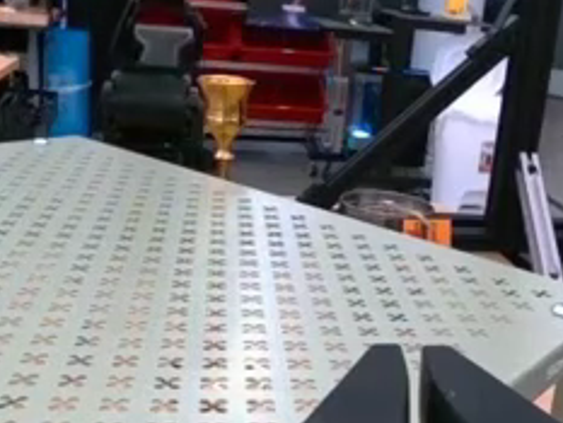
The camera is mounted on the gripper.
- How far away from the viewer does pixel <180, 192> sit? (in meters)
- 0.350 m
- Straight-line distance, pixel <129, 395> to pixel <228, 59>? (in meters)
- 4.602 m
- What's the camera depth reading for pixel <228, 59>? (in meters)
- 4.679 m
